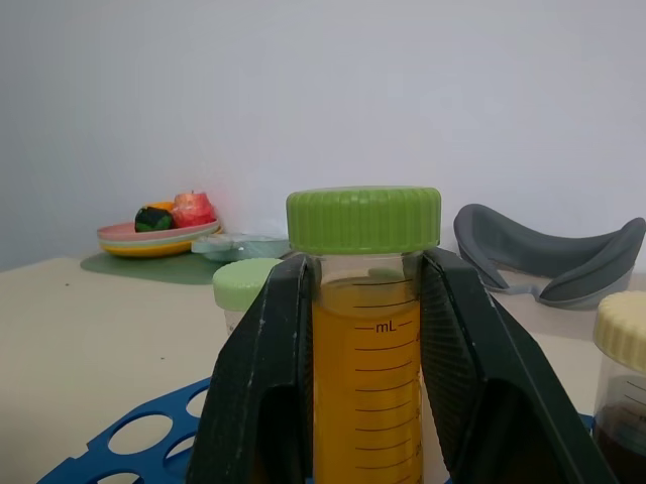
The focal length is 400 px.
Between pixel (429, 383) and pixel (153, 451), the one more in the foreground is pixel (429, 383).
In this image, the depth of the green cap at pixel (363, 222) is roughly eight centimetres.
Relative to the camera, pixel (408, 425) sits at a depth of nine centimetres.
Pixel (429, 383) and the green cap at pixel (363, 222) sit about four centimetres from each other.
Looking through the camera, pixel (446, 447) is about seven centimetres away.
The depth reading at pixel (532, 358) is six centimetres.
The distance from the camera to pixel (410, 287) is nine centimetres.
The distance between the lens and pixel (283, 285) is eight centimetres.
